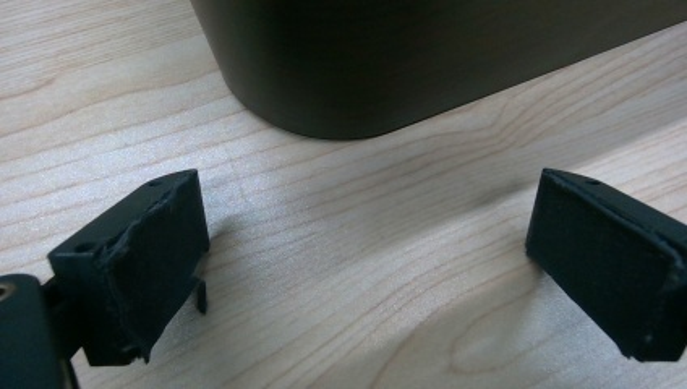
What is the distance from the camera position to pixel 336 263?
0.315 feet

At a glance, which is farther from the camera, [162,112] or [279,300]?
[162,112]

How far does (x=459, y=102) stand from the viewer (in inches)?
4.47

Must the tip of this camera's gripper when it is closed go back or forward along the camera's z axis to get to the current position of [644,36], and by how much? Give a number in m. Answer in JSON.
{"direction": "forward", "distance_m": 0.019}

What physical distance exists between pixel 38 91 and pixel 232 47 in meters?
0.08

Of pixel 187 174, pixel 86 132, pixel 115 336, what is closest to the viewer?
pixel 115 336

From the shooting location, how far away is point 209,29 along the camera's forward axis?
90 mm

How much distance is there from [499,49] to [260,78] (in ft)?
0.21

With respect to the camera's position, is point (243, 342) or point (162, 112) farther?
point (162, 112)

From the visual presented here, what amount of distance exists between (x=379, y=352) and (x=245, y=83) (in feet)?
0.27

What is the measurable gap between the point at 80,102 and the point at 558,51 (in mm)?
156

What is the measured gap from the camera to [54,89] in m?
0.12

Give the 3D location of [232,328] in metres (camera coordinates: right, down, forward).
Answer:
(-0.028, 0.034, 0.089)

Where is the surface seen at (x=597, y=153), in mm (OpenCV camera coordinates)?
(81, -13, 111)

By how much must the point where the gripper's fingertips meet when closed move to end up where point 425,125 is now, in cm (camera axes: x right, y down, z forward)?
(1.7, -2.4, 0.2)

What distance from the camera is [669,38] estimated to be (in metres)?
0.13

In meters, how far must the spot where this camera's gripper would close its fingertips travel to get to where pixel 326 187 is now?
0.02

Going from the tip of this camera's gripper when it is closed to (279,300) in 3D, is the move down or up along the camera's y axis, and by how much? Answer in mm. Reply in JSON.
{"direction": "down", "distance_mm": 26}

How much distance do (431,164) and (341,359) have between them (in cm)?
6.1

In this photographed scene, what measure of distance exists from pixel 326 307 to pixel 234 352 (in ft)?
0.08

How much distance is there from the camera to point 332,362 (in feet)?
0.28

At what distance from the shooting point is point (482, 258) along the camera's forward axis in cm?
9.7

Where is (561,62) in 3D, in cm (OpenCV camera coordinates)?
(7.4, -4.5, 11.9)

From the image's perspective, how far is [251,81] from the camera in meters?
0.10

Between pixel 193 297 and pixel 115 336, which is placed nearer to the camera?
pixel 115 336

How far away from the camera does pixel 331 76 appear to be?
0.08m

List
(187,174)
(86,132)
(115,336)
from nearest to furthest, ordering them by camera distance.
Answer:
(115,336)
(187,174)
(86,132)
